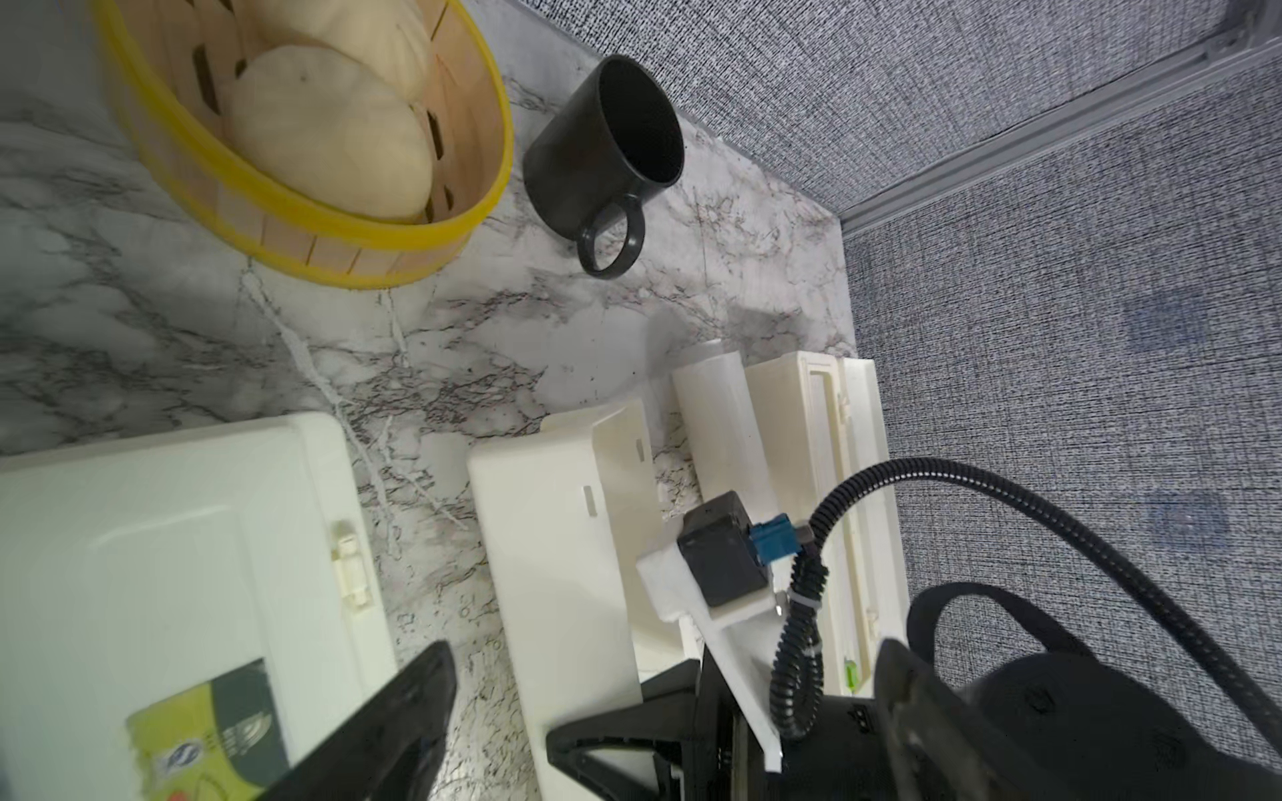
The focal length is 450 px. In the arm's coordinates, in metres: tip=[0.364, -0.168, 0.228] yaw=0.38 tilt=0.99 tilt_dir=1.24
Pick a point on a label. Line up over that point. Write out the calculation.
Label: at (207, 738)
Spot straight below the gripper: (381, 573)
Error right in the picture ≈ -0.063 m
Error up in the picture ≈ -0.032 m
Picture right, in the arm's axes = (cos(yaw), sin(yaw)) = (cos(0.38), sin(0.38)) = (0.929, 0.371)
Picture up, in the arm's axes = (-sin(yaw), cos(yaw)) = (-0.371, 0.929)
Move = error right × picture right + error up × picture up = -0.063 × (0.929, 0.371) + (-0.032) × (-0.371, 0.929) = (-0.047, -0.053) m
New position = tip + move = (0.364, -0.168) + (-0.047, -0.053) = (0.317, -0.221) m
Length of the move = √((-0.047)² + (-0.053)²) = 0.071 m
Lined up to begin with (within 0.02 m)? 0.071 ≥ 0.02, so no
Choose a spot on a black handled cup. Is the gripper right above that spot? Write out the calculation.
Black handled cup: at (607, 154)
Spot straight below the gripper: (381, 573)
Error right in the picture ≈ 0.074 m
Error up in the picture ≈ 0.234 m
Picture right, in the arm's axes = (cos(yaw), sin(yaw)) = (cos(0.38), sin(0.38)) = (0.929, 0.371)
Picture up, in the arm's axes = (-sin(yaw), cos(yaw)) = (-0.371, 0.929)
Move = error right × picture right + error up × picture up = 0.074 × (0.929, 0.371) + 0.234 × (-0.371, 0.929) = (-0.018, 0.245) m
New position = tip + move = (0.364, -0.168) + (-0.018, 0.245) = (0.346, 0.077) m
Length of the move = √((-0.018)² + 0.245²) = 0.246 m
Lined up (within 0.02 m)? 0.246 ≥ 0.02, so no
